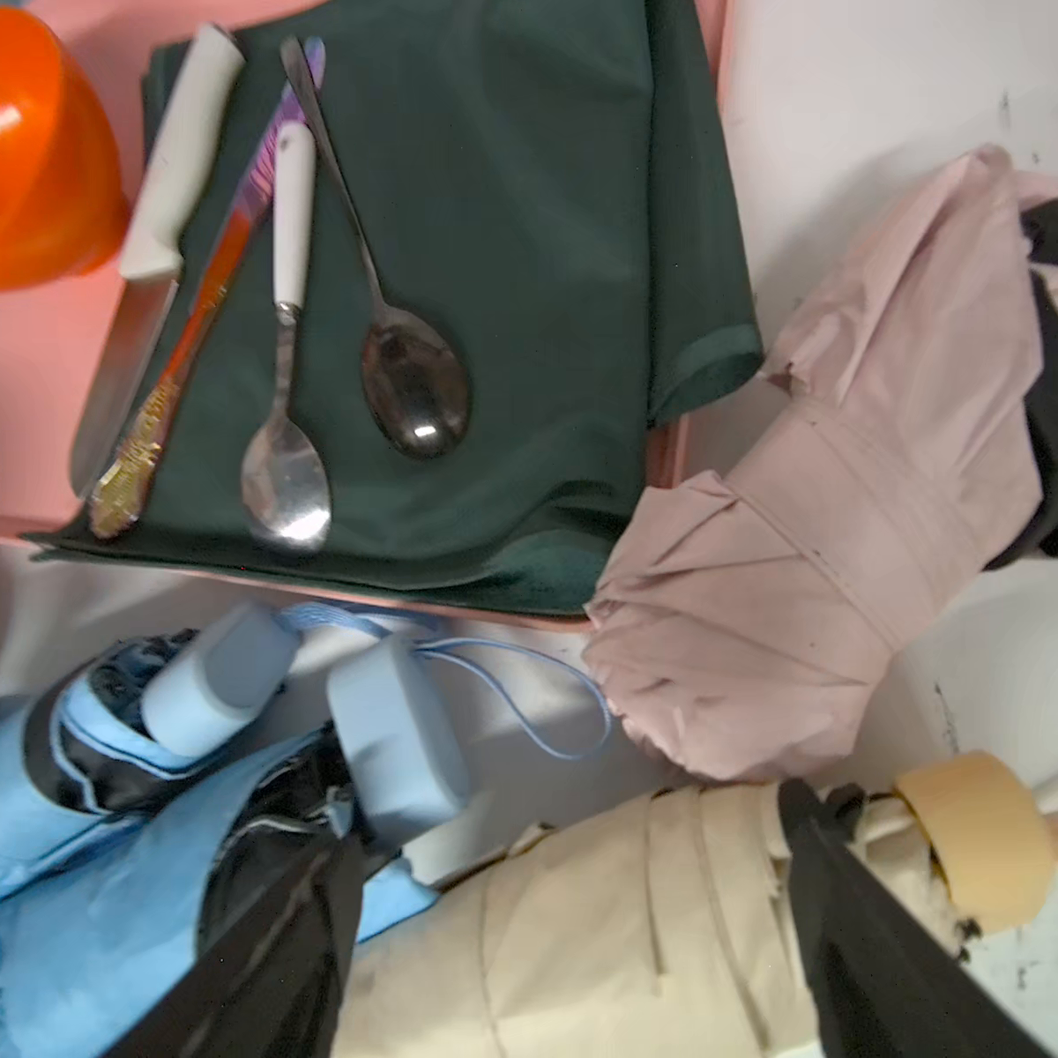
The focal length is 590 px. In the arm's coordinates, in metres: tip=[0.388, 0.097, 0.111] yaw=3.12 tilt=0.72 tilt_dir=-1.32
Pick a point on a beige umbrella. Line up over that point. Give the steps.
Beige umbrella: at (592, 917)
Where the gripper would land: (623, 789)
Offset right in the picture: about -0.006 m
Offset up in the picture: about -0.023 m
Picture right, in the arm's axes = (cos(yaw), sin(yaw)) = (cos(3.12), sin(3.12)) = (-1.000, 0.022)
Picture up, in the arm's axes = (-sin(yaw), cos(yaw)) = (-0.022, -1.000)
Move = offset right * picture right + offset up * picture up = -0.006 * (-1.000, 0.022) + (-0.023) * (-0.022, -1.000) = (0.007, 0.023) m
Goal = tip + move = (0.388, 0.097) + (0.007, 0.023) = (0.395, 0.120) m
Distance to move = sqrt(0.007^2 + 0.023^2) = 0.024 m
Already lined up (within 0.02 m)? 0.024 >= 0.02, so no
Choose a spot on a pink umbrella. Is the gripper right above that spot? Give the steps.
Pink umbrella: at (818, 548)
Where the gripper would land: (623, 789)
Offset right in the picture: about 0.049 m
Offset up in the picture: about 0.054 m
Picture right, in the arm's axes = (cos(yaw), sin(yaw)) = (cos(3.12), sin(3.12)) = (-1.000, 0.022)
Picture up, in the arm's axes = (-sin(yaw), cos(yaw)) = (-0.022, -1.000)
Move = offset right * picture right + offset up * picture up = 0.049 * (-1.000, 0.022) + 0.054 * (-0.022, -1.000) = (-0.050, -0.053) m
Goal = tip + move = (0.388, 0.097) + (-0.050, -0.053) = (0.338, 0.044) m
Distance to move = sqrt((-0.050)^2 + (-0.053)^2) = 0.073 m
Lined up (within 0.02 m)? 0.073 >= 0.02, so no
